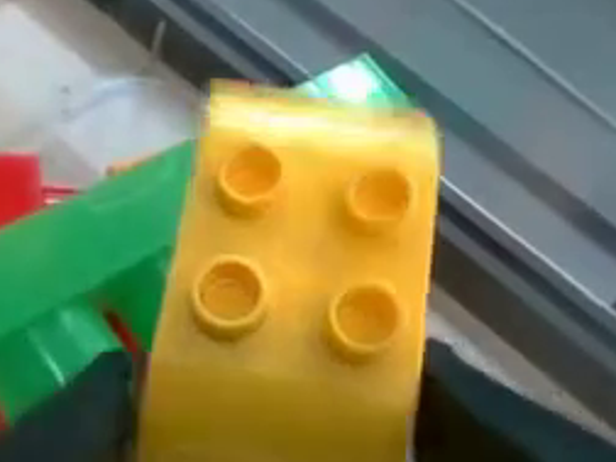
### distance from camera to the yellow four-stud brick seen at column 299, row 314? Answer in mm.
approx. 98 millimeters

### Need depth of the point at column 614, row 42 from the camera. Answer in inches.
approx. 80.2 inches

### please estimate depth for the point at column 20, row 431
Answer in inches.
approx. 3.0 inches

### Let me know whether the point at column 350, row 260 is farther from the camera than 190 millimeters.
no

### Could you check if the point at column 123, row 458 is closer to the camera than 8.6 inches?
yes

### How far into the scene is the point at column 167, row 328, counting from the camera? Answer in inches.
approx. 3.7 inches

